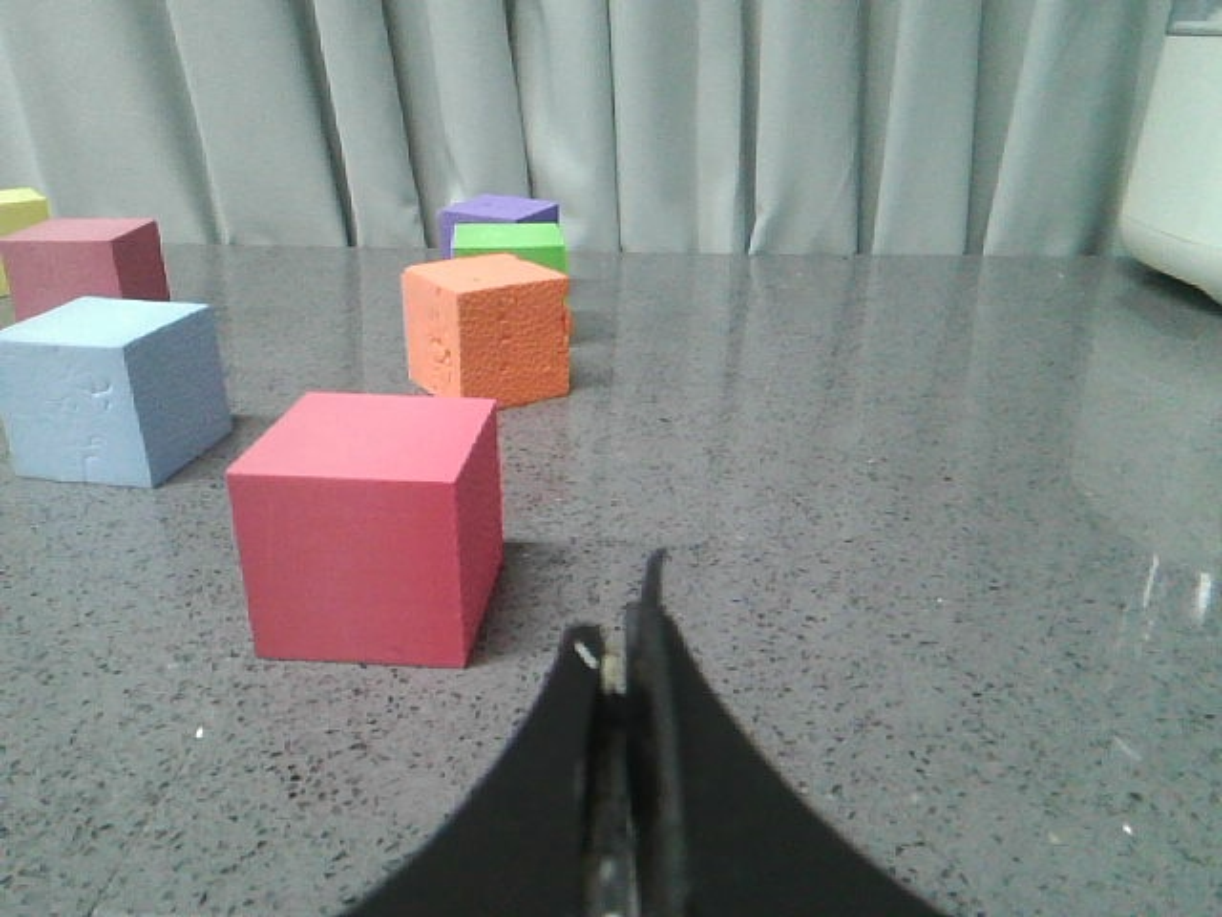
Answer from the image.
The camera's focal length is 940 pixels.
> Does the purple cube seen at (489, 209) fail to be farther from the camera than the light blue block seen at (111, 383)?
no
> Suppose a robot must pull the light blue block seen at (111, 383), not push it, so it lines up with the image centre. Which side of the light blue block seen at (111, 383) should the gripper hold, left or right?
right
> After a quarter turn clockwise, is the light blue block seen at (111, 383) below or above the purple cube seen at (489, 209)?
above
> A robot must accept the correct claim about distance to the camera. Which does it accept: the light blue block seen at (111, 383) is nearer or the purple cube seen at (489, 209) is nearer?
the light blue block is nearer
